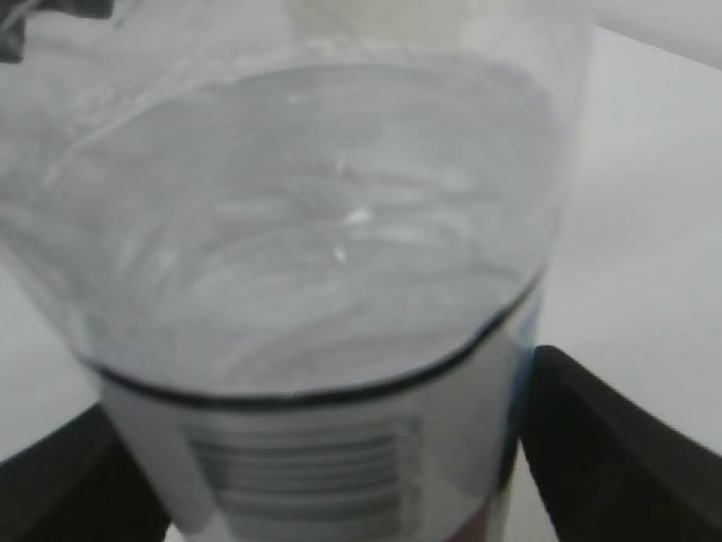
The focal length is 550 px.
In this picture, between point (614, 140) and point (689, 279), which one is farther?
point (614, 140)

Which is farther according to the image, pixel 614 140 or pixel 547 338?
pixel 614 140

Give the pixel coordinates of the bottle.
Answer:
[327, 281]

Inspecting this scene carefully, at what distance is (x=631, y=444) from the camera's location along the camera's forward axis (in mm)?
75

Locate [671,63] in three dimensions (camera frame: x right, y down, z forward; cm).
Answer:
(22.0, -13.4, 39.9)

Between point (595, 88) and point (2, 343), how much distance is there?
373 mm

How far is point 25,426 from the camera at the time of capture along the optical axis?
20.1cm

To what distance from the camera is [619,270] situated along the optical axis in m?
0.236

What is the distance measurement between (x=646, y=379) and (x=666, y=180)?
137 millimetres

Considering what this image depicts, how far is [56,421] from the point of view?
0.201 metres

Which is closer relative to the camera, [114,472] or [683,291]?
[114,472]

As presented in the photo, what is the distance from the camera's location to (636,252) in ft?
0.800

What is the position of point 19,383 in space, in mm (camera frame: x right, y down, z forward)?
(-134, 52, 218)

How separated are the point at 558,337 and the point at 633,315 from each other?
0.032 m

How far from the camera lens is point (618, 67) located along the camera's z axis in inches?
15.86

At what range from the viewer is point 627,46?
0.432 metres

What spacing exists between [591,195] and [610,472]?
0.227 m

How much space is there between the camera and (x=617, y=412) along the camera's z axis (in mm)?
83
